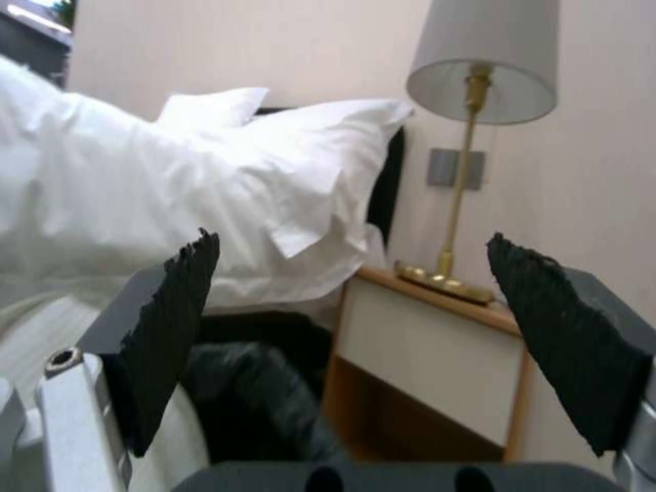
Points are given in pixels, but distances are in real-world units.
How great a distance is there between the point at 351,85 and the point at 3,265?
1165 mm

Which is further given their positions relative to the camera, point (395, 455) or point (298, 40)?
point (298, 40)

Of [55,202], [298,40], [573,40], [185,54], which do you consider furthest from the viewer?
[185,54]

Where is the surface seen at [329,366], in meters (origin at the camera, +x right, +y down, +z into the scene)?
(0.001, 0.218, 0.793)

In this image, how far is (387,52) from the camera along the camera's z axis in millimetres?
1230

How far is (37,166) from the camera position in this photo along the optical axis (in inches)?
14.02

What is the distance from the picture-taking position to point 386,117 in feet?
3.672

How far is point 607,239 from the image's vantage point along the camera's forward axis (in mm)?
824

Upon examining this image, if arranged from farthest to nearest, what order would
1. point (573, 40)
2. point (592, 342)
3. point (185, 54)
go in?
point (185, 54), point (573, 40), point (592, 342)

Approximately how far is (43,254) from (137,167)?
134mm

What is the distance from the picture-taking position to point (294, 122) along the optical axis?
1.120 m

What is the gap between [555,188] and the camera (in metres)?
0.900

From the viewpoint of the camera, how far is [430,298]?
0.653 m

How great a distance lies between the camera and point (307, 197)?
0.618m

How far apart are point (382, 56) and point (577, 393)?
129.1 cm

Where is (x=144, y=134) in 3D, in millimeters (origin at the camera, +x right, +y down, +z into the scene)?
(-265, -120, 474)

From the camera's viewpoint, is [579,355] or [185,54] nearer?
[579,355]

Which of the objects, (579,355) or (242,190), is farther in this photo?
(242,190)

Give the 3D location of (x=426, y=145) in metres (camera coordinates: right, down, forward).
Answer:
(0.332, -0.252, 1.122)

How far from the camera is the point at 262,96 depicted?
150.0 centimetres

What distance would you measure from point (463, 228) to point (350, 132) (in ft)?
1.370

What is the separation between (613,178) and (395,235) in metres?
0.589

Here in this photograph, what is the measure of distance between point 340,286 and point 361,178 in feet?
1.117
